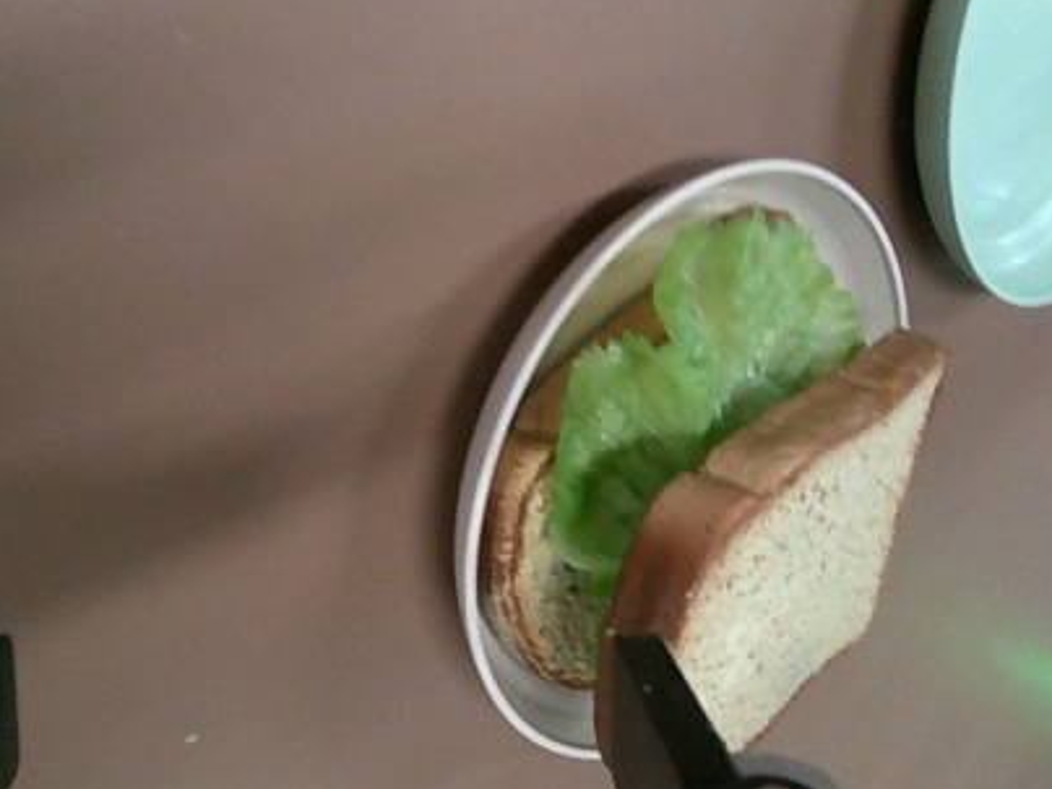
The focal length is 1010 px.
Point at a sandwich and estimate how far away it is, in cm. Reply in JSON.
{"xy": [704, 472], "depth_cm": 27.0}
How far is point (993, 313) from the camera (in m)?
0.442
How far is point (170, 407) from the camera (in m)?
0.238
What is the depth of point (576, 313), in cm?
28.3
